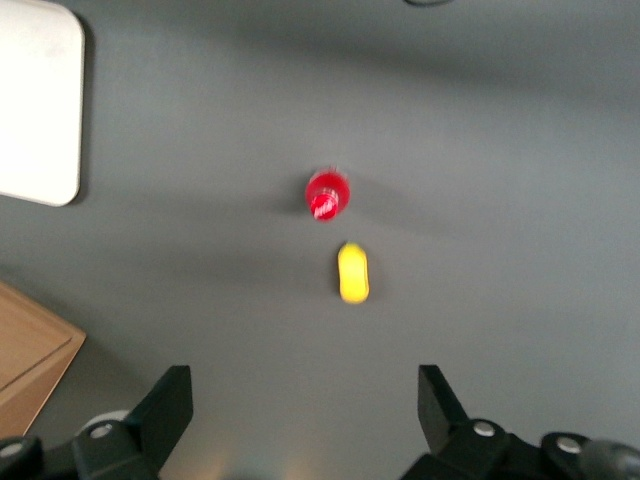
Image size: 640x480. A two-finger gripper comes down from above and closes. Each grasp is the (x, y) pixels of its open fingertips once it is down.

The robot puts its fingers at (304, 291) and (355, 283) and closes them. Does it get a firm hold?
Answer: No

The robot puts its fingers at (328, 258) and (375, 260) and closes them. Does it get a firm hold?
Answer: Yes

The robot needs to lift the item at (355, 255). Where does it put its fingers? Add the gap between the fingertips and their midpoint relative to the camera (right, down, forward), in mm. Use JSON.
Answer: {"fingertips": [[332, 272], [373, 269]], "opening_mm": 58, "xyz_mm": [41, 43, 552]}

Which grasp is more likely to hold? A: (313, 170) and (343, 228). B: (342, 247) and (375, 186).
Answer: A

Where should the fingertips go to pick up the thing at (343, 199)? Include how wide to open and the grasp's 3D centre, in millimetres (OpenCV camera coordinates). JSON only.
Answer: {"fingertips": [[315, 166], [340, 233]], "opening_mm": 76, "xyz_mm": [4, -41, 403]}

